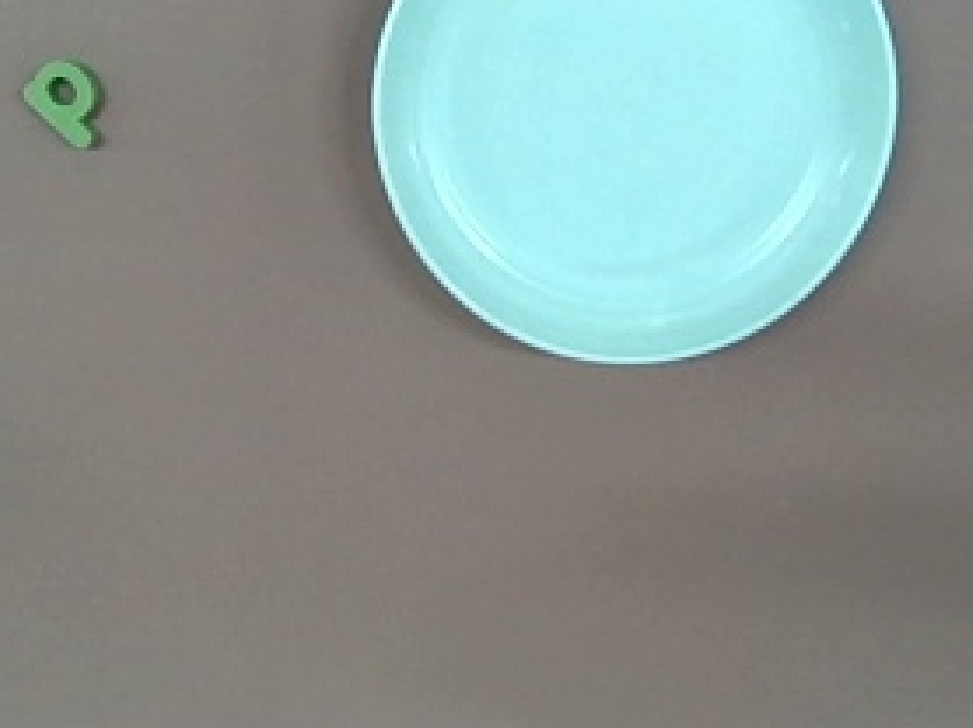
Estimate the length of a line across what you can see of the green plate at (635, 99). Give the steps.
Physical size ≈ 19.9 cm
Opposite edges: (372, 101), (897, 101)
Apparent size = 897 − 372 = 525 px
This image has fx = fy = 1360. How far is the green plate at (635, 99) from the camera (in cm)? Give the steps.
Depth = focal length × physical size / apparent size = 1360 × 19.9 / 525 = 51.6 cm
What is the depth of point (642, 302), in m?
0.547
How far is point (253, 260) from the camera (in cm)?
55.1
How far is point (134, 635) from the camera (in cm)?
59.2
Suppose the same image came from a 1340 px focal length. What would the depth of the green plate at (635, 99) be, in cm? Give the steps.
Depth = focal length × physical size / apparent size = 1340 × 19.9 / 525 = 50.8 cm
